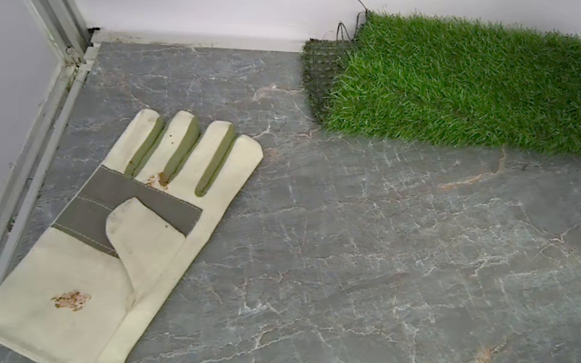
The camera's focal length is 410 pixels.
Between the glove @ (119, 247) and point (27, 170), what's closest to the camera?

the glove @ (119, 247)

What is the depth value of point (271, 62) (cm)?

53.1 centimeters

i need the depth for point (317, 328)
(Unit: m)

0.353 meters

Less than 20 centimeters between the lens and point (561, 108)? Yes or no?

no

